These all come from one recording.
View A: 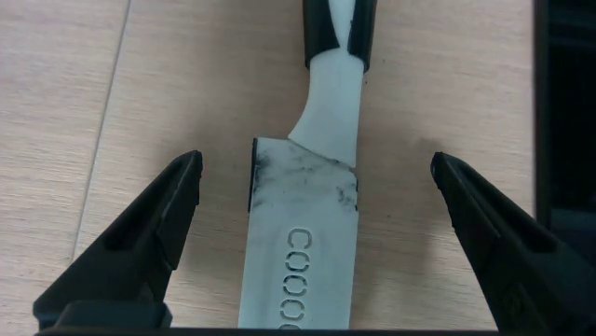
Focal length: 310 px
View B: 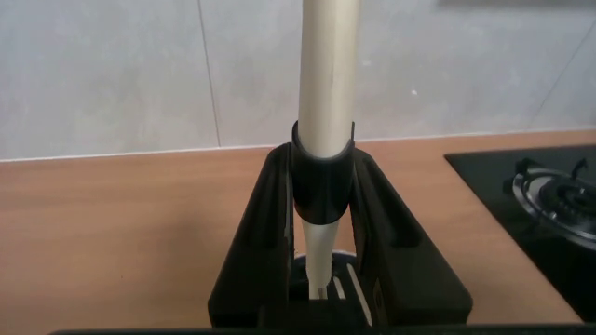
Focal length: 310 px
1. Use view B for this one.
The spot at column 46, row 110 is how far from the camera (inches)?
Depth: 21.3 inches.
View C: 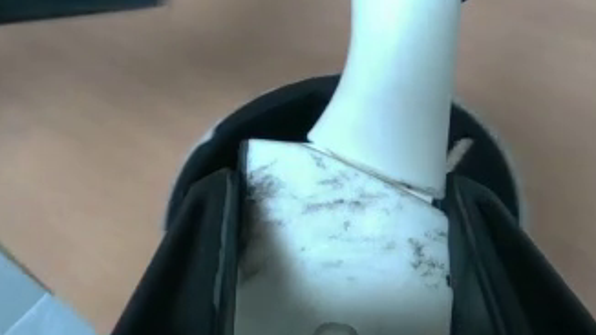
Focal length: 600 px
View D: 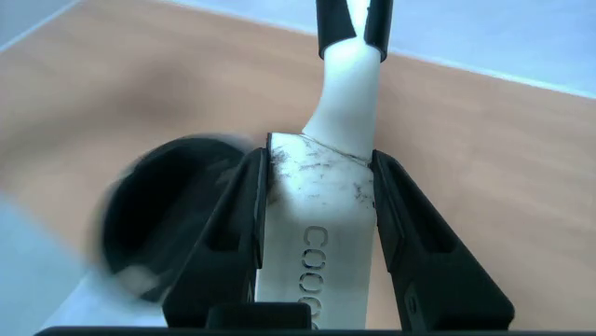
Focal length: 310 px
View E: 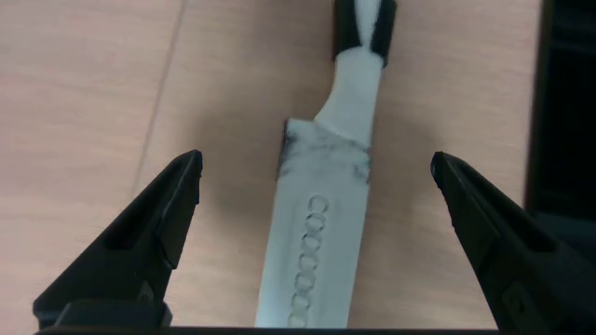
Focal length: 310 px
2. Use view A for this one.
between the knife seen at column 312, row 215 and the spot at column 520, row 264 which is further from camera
It would be the knife seen at column 312, row 215.
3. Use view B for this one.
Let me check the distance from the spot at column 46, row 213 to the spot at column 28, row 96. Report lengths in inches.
About 8.6 inches apart.
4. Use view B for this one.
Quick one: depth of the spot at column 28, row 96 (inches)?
I'd say 20.4 inches.
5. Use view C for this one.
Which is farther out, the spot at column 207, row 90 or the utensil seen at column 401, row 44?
The spot at column 207, row 90, I'd say.
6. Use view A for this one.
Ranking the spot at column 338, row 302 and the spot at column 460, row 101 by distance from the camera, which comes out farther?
The spot at column 460, row 101.
